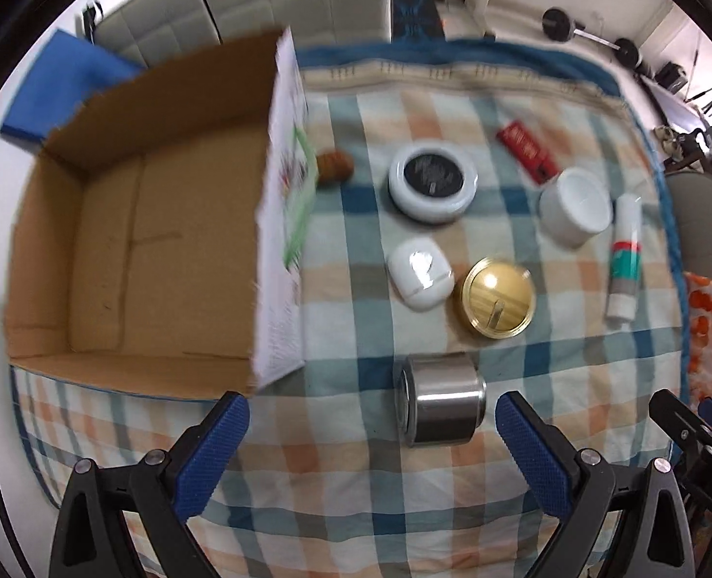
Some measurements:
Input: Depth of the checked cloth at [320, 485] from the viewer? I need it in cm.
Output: ~22.8 cm
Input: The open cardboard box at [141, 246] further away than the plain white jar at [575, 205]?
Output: Yes
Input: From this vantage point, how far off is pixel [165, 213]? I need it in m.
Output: ~0.267 m
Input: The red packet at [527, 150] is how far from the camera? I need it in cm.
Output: ~23.5 cm
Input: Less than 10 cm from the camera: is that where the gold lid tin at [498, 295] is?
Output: No
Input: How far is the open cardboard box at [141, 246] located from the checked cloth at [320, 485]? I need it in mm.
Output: ~305 mm
